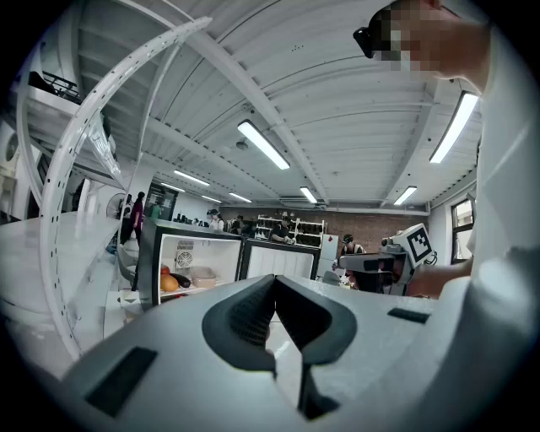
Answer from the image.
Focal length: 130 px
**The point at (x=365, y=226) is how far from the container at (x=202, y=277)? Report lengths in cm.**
About 509.6cm.

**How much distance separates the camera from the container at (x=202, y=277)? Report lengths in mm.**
About 506mm.

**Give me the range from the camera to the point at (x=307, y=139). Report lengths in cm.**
About 195.3cm.

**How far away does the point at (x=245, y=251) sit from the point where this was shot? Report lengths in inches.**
About 24.1in.

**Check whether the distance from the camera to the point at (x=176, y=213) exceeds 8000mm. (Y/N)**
N.

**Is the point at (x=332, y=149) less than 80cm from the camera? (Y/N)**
N.

